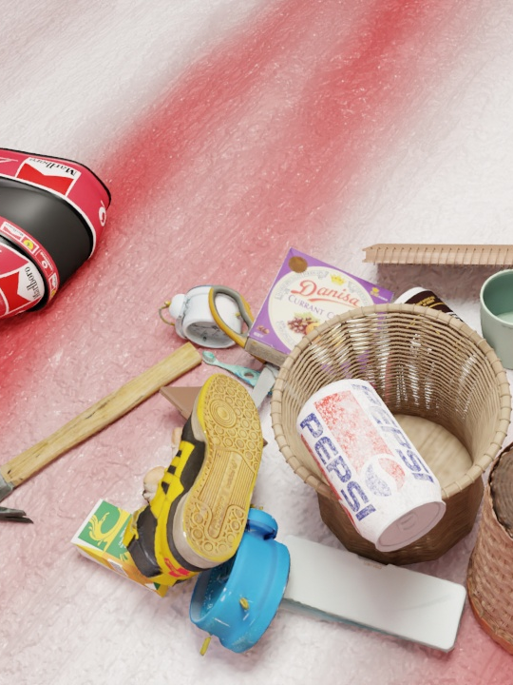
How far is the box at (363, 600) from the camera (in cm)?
89.3
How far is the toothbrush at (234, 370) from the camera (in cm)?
110.5
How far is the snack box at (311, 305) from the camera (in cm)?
106.8
